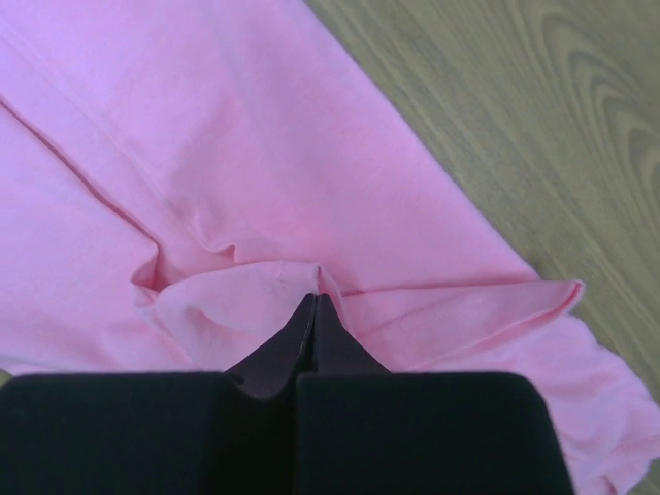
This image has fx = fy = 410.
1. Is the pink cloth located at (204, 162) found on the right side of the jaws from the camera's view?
No
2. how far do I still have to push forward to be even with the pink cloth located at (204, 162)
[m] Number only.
0.064
